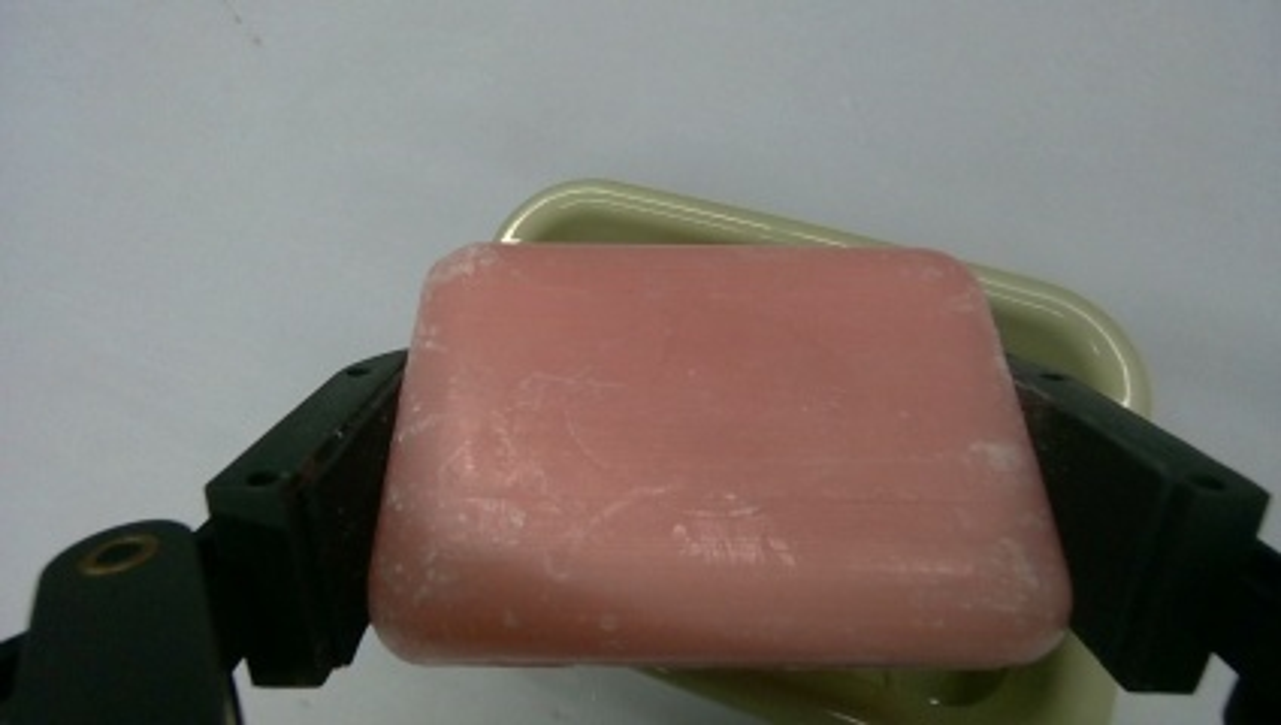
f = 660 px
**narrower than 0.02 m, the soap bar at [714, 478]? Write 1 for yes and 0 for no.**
0

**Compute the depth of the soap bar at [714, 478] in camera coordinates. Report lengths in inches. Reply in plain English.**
Along the camera's viewing axis, the soap bar at [714, 478] is 2.8 in out.

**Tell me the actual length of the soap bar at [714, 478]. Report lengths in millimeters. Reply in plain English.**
The maximum extent of the soap bar at [714, 478] is roughly 72 mm.

